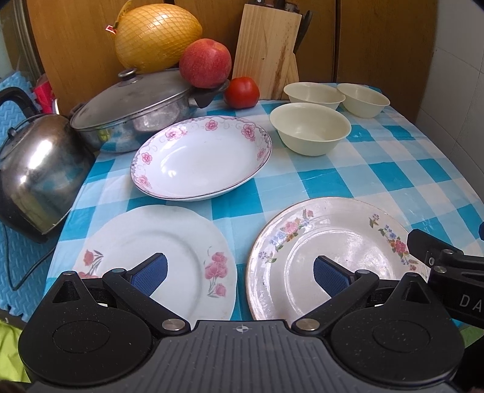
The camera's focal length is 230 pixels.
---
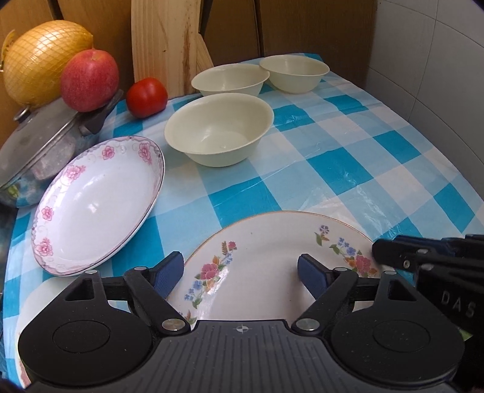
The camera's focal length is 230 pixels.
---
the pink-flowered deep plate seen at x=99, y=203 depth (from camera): 233 millimeters
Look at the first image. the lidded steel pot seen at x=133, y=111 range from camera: 288 millimeters
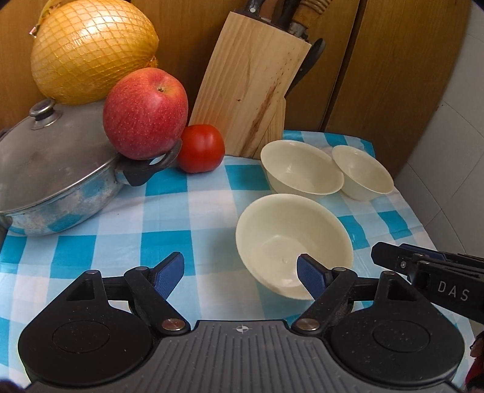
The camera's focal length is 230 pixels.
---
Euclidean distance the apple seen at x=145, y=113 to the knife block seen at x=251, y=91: 171 millimeters
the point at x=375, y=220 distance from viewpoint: 309 millimeters
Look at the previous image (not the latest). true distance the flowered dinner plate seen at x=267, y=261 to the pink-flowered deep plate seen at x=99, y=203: 203 millimeters
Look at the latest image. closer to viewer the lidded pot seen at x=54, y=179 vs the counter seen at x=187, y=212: The lidded pot
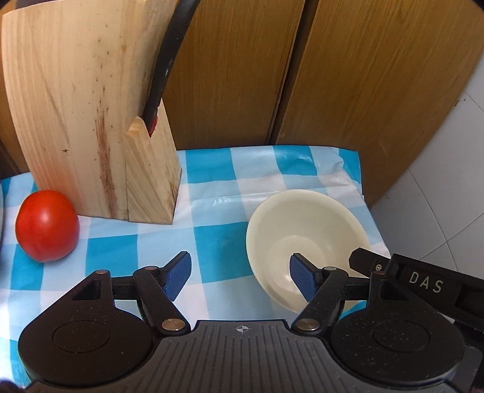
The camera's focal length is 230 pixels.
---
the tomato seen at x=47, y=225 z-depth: 142 millimeters
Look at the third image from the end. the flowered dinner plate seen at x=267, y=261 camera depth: 169 millimeters
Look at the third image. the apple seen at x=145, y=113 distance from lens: 164 millimeters
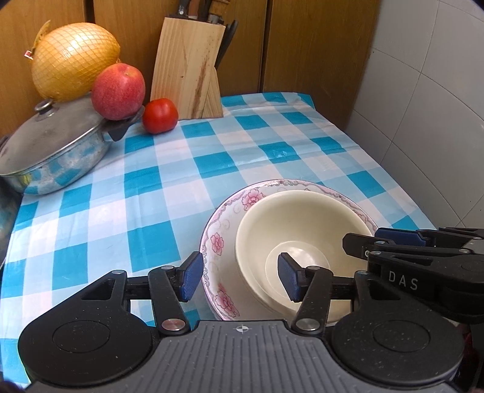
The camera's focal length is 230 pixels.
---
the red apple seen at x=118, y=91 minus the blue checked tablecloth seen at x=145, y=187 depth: -55 millimeters
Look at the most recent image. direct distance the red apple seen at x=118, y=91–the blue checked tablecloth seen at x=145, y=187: 144 millimeters
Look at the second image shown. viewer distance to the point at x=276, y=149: 261 millimeters
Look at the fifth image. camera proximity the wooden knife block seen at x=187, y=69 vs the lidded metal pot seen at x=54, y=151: The lidded metal pot
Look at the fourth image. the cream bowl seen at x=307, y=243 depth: 216 millimeters
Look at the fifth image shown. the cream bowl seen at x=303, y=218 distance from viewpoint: 200 millimeters
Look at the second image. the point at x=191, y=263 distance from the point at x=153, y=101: 277 millimeters
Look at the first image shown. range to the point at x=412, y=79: 506 millimeters
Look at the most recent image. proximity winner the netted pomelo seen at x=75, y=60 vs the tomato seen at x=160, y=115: The netted pomelo
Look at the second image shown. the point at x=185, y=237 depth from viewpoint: 200 millimeters
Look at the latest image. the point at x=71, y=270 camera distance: 203 millimeters
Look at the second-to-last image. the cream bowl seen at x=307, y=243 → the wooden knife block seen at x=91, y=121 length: 212 millimeters
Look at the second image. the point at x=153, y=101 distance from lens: 322 millimeters
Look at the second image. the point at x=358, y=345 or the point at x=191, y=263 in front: The point at x=358, y=345
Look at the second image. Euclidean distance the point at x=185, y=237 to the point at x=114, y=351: 158 millimeters
